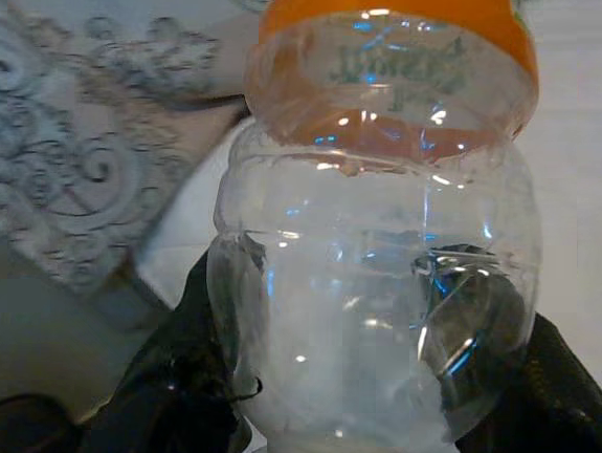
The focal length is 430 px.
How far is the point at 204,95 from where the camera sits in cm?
38.8

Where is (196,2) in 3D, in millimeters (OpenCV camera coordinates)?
(-90, -193, 366)

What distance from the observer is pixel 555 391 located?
0.201 feet

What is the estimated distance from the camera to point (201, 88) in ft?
1.258

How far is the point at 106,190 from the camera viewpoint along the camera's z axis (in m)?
0.315

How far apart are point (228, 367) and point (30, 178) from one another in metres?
0.287

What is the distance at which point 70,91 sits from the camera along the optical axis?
11.69 inches

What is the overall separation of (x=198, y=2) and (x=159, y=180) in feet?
0.528

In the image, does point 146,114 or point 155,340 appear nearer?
point 155,340

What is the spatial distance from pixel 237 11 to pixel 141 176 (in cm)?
17.4

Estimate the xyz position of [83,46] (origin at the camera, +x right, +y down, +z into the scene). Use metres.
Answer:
(-0.176, -0.145, 0.344)

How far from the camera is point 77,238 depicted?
0.311m

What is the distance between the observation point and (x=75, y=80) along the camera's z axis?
0.301 meters

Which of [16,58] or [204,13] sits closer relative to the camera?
[16,58]

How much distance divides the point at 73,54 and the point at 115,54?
3.9 cm

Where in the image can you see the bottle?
(377,259)

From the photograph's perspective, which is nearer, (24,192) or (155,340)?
(155,340)

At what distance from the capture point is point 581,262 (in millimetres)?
232
